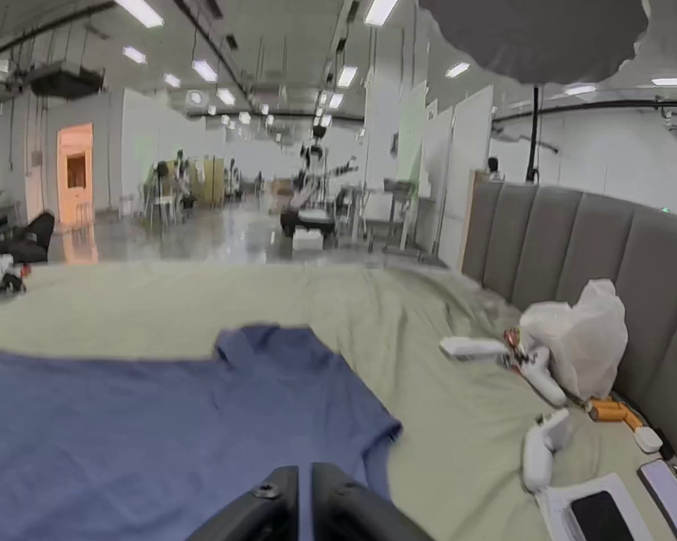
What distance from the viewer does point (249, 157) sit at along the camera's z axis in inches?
267.16

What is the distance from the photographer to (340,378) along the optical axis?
1.401ft

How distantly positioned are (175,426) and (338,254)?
3262 mm

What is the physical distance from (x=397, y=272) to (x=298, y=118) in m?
7.075

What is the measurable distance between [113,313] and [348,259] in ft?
9.592

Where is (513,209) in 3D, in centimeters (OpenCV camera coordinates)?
(50.1, -19.0, 84.6)

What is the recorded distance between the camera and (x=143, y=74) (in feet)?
18.475

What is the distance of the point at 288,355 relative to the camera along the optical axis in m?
0.471

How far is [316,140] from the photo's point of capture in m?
3.996

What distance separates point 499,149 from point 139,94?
8.930 metres

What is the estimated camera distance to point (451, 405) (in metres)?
0.408

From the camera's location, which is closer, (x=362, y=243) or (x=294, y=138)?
(x=362, y=243)

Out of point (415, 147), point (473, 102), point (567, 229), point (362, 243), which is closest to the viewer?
point (567, 229)

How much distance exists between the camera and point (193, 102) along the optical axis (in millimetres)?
6450

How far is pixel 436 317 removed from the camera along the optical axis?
694mm

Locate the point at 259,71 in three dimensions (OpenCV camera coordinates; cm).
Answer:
(-171.1, -481.3, 670.2)

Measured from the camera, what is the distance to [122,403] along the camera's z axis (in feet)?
1.067

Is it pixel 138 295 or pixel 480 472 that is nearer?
pixel 480 472

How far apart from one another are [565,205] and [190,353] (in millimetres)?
851

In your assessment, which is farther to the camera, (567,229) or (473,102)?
(473,102)

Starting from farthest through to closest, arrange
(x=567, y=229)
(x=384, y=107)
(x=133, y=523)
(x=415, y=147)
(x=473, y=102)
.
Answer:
(x=384, y=107)
(x=415, y=147)
(x=473, y=102)
(x=567, y=229)
(x=133, y=523)

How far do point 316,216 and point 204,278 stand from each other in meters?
3.328

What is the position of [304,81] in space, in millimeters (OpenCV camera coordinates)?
(-708, -4563, 6943)
